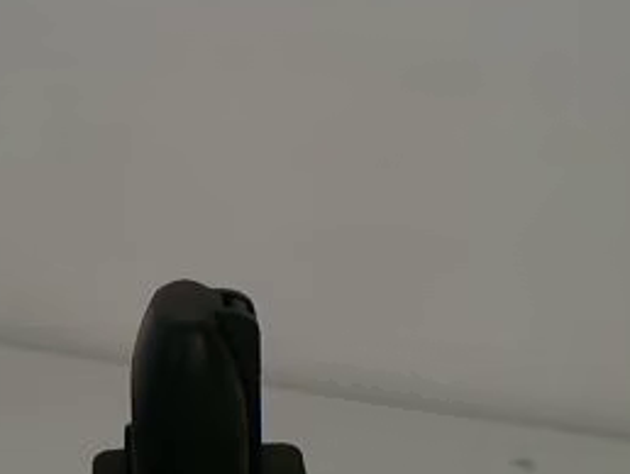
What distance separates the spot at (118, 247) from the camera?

Approximately 20.5 inches

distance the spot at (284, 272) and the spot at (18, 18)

Approximately 7.5 inches

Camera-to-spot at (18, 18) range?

Approximately 18.6 inches

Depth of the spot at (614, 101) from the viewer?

Approximately 18.3 inches

